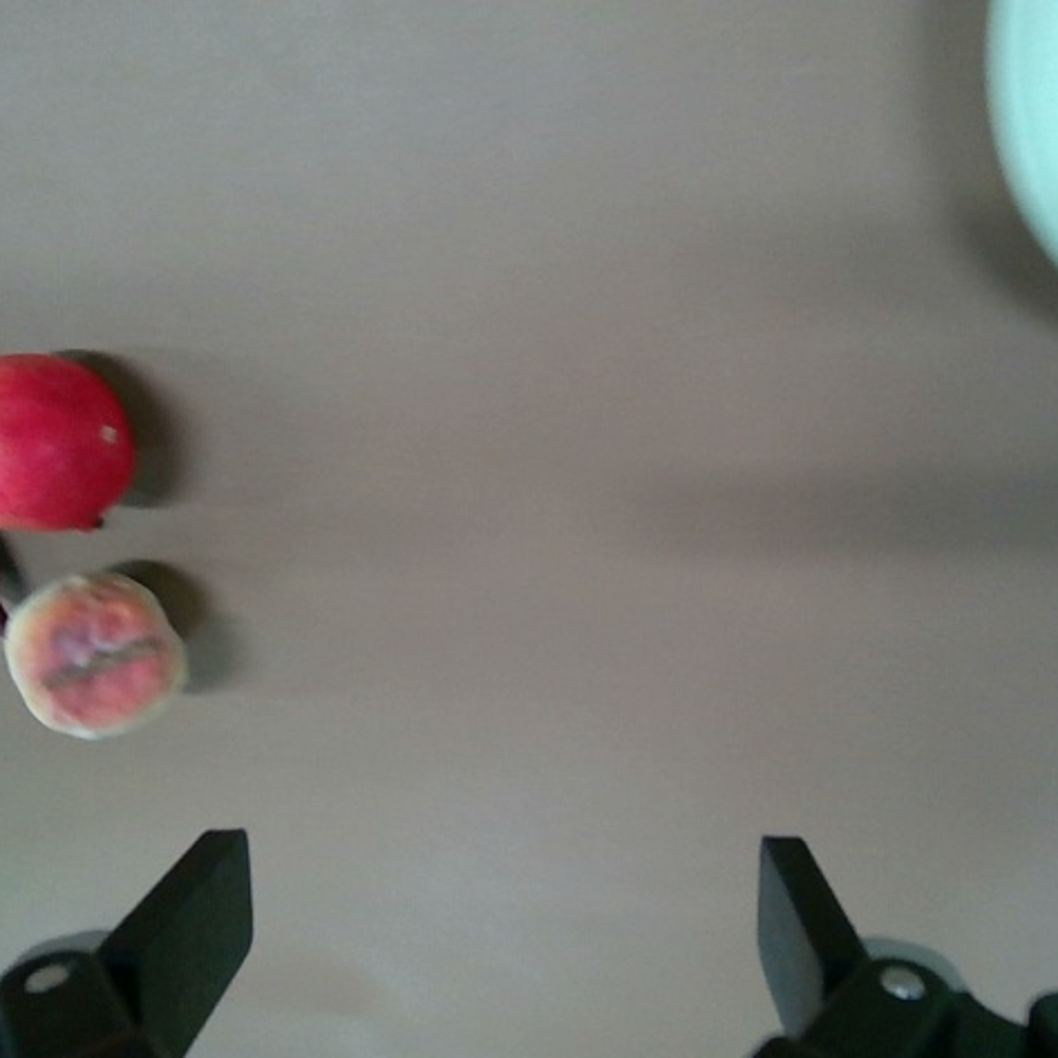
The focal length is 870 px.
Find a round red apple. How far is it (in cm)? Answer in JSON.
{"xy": [19, 435], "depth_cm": 34.5}
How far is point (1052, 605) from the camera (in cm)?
36.6
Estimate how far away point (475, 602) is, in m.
0.42
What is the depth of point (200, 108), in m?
0.34
